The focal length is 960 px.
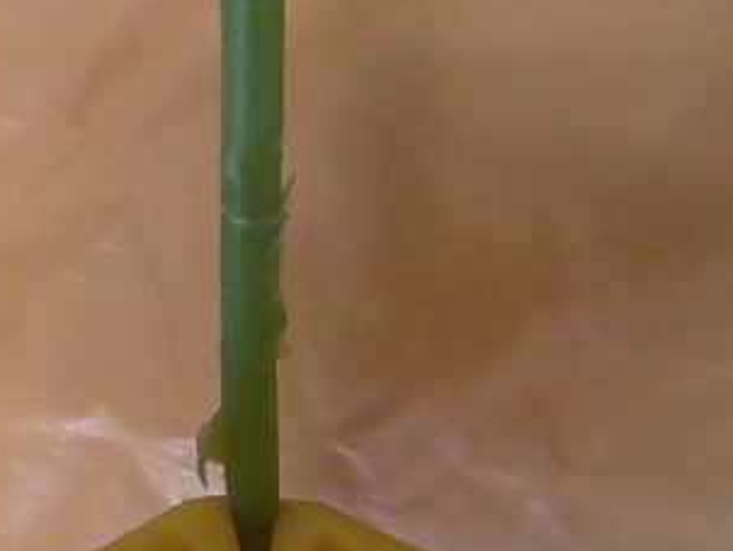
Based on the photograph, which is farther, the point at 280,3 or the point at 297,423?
the point at 297,423

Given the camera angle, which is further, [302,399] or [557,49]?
[302,399]

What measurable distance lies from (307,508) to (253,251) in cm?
2.4

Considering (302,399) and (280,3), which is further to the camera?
(302,399)

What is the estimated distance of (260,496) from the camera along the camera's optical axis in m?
0.100

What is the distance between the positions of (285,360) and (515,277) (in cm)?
2.8

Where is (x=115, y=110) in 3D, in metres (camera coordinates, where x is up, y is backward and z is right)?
(0.017, -0.097, -0.026)

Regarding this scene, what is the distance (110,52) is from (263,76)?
19mm

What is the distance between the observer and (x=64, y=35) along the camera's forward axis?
9.3 centimetres

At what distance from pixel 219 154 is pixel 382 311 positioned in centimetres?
2.4

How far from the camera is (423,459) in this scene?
0.113m

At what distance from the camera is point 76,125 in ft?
0.323

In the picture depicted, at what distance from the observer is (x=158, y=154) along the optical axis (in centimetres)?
9.9

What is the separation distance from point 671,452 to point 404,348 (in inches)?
1.18

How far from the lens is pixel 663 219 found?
3.67 inches

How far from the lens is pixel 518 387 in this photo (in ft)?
0.347

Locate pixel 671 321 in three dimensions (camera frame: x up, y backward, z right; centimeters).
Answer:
(-0.4, -9.9, 3.0)

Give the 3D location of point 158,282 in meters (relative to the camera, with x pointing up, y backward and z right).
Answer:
(-0.001, -0.107, -0.024)

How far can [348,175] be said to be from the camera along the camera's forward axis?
0.096 metres

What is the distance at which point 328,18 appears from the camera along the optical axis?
0.289 ft

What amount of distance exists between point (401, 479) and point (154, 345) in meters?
0.033
